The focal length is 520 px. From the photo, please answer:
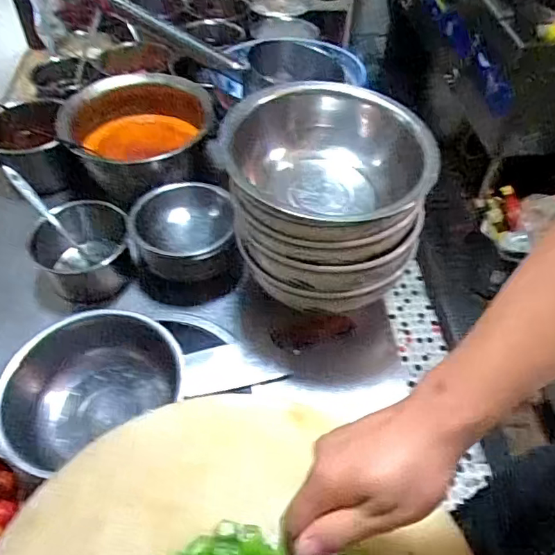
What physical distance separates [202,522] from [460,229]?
70.75 inches

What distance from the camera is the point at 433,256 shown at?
2021 mm

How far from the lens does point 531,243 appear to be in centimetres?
175.2

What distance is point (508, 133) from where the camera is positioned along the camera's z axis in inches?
66.83

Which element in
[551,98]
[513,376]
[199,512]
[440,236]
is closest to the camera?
[513,376]

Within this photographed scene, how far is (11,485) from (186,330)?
1.026 ft

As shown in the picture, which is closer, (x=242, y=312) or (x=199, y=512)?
(x=199, y=512)

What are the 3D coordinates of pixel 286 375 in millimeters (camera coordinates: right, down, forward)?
(13, 142, 749)

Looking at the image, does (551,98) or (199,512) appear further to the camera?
(551,98)

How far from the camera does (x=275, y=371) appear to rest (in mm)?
754

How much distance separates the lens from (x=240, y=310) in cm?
82.2

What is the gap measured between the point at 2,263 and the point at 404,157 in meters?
0.74

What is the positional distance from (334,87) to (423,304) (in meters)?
1.30

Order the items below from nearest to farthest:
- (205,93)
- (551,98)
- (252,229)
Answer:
(252,229) < (205,93) < (551,98)

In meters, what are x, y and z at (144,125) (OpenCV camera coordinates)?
(-0.264, -0.302, 1.029)

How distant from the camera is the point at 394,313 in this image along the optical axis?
1857mm

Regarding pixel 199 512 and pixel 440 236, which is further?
pixel 440 236

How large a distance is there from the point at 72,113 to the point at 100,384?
0.53m

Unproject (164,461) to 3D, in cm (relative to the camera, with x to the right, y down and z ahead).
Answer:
(-11.6, 18.9, 53.3)

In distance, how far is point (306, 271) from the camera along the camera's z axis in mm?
654

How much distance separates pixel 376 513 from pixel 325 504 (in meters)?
0.04

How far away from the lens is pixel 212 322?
814mm

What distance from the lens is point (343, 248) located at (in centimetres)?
61.8
